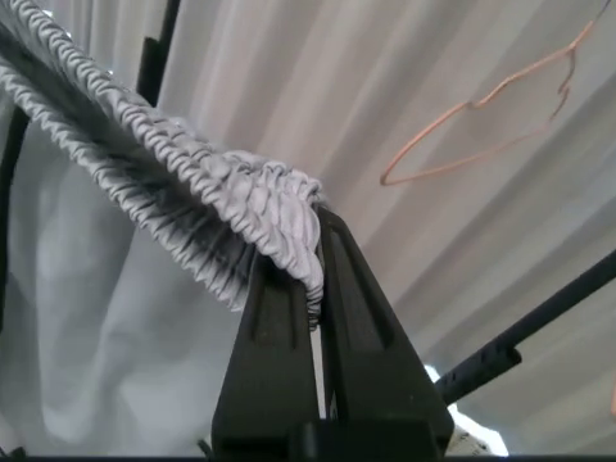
the spot at pixel x=359, y=153 camera distance: 1.3 m
the spot at pixel x=354, y=190 depth value: 1.3 m
the spot at pixel x=492, y=440 depth from viewpoint: 1.3 m
